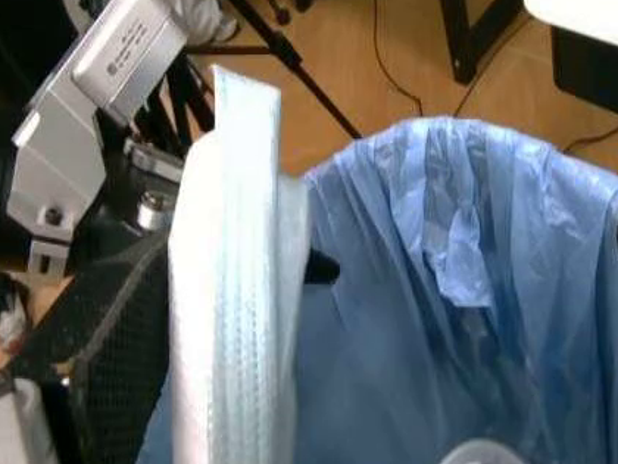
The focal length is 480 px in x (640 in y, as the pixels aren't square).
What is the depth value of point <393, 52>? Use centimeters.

Around 159.0 centimeters.

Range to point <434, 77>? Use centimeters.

Around 143.9 centimeters.

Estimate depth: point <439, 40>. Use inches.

Around 59.8 inches.

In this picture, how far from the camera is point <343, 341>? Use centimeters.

Around 28.9 centimeters.

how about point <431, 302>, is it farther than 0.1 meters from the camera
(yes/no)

Yes.

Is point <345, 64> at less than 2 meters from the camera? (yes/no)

Yes.

